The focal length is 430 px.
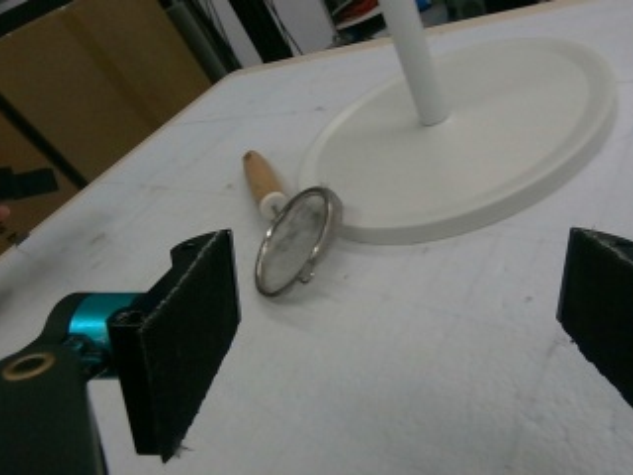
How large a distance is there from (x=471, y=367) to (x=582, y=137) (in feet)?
0.437

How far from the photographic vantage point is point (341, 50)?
1.776 feet

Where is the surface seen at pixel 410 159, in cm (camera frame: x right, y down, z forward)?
(5.9, -4.9, 26.3)

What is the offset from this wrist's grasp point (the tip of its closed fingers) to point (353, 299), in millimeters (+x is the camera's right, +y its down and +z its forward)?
(0, 25, 105)

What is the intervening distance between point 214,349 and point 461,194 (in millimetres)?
166

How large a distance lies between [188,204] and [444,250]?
26.5 cm

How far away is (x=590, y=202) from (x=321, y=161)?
0.183 metres

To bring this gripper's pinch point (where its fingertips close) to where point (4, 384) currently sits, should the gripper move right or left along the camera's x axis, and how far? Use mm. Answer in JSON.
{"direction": "left", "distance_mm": 58}

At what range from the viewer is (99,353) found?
7.2cm

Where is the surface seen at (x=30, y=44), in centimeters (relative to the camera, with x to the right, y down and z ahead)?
(-110.1, -74.8, 175.7)

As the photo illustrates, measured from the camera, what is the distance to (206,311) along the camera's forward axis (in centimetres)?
8.7

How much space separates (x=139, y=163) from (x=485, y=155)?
0.474m

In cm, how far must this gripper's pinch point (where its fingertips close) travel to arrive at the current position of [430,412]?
7.7

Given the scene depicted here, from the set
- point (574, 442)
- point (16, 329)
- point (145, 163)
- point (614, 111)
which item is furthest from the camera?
point (145, 163)

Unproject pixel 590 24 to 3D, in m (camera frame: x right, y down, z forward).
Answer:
(0.206, -0.160, 0.304)

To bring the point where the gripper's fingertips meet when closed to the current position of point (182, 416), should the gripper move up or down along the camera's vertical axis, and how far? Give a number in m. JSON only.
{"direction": "down", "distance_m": 0.025}

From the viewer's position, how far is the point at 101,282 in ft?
1.208

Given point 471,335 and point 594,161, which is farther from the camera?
point 594,161

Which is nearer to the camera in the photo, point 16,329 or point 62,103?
point 16,329

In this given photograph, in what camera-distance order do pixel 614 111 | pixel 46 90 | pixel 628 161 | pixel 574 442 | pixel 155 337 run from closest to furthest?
pixel 155 337 < pixel 574 442 < pixel 628 161 < pixel 614 111 < pixel 46 90

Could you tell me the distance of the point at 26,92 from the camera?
1774 mm

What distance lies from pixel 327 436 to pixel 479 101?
222mm

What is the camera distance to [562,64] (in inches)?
10.22

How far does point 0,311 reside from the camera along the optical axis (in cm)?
42.5

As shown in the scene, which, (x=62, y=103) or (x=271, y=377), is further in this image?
(x=62, y=103)

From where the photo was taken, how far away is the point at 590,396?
133mm

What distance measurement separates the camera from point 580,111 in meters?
0.219
